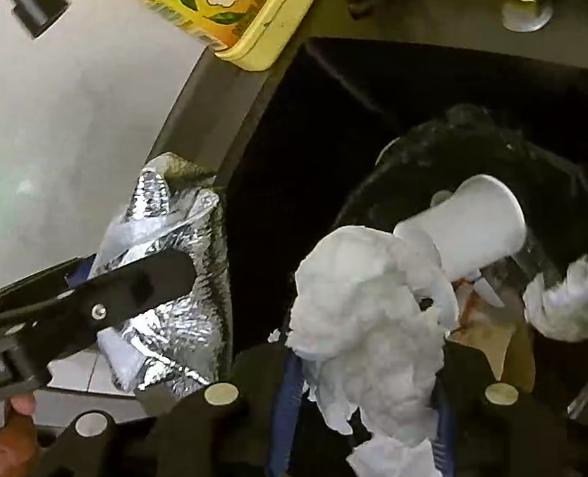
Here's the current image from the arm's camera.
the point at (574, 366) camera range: 270mm.
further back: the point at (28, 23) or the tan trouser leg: Not in frame.
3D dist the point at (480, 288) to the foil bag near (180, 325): 249mm.
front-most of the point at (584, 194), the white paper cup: The point at (584, 194).
